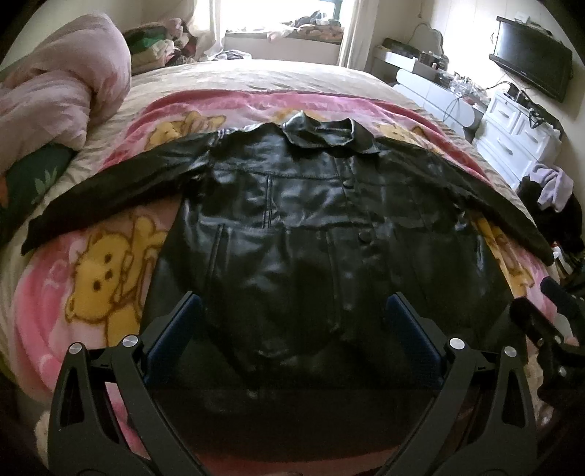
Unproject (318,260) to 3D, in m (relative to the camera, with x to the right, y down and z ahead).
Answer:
(0.028, 0.030, 0.237)

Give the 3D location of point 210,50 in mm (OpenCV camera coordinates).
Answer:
(-882, -1976, 1728)

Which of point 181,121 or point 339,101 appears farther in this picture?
point 339,101

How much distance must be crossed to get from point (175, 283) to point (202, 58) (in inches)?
100.73

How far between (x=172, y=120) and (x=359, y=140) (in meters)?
0.47

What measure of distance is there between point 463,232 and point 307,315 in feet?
0.97

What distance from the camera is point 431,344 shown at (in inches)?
2.63

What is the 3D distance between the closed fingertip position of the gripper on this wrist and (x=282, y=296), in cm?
7.7

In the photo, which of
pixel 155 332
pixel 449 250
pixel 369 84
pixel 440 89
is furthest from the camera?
pixel 440 89

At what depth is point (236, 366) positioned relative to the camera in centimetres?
15.5

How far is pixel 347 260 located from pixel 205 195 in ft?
0.68

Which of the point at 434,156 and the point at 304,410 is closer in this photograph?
the point at 304,410

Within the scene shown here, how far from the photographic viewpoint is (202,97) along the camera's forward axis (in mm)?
586

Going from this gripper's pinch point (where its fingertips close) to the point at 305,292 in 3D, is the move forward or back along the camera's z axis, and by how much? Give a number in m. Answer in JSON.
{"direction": "forward", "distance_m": 0.080}

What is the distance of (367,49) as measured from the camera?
6.486 ft

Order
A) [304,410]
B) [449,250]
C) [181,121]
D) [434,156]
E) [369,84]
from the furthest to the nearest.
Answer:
1. [369,84]
2. [181,121]
3. [434,156]
4. [449,250]
5. [304,410]

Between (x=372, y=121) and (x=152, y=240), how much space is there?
61.2cm

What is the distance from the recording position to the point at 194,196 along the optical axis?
289mm

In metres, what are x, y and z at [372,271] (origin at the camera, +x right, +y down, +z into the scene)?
(0.088, 0.042, 0.235)

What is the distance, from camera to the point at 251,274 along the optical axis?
0.22 meters

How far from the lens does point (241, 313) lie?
0.19 meters

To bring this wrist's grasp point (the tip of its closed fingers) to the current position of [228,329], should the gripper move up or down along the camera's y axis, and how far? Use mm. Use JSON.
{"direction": "down", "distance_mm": 48}

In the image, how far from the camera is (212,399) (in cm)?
13.1

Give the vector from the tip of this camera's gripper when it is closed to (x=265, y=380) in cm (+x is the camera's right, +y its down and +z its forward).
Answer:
(-2.1, 8.1, 1.9)

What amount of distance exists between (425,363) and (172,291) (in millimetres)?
204

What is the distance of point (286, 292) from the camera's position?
0.21m

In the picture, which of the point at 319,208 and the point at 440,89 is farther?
the point at 440,89
